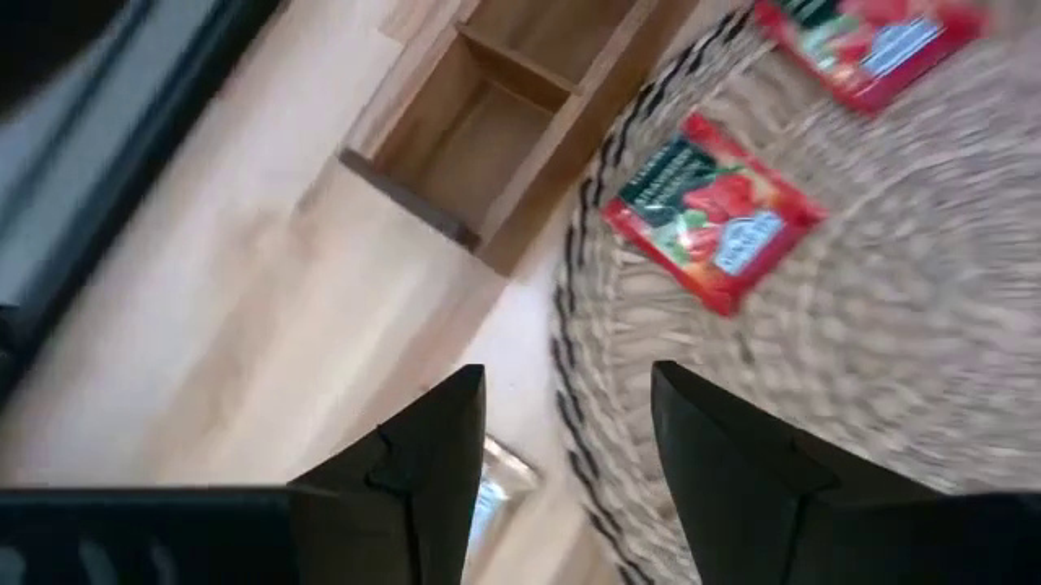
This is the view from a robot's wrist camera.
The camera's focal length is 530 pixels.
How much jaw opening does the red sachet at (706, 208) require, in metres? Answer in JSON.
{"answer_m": 0.073}

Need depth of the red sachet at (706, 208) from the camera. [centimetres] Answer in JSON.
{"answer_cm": 23.6}

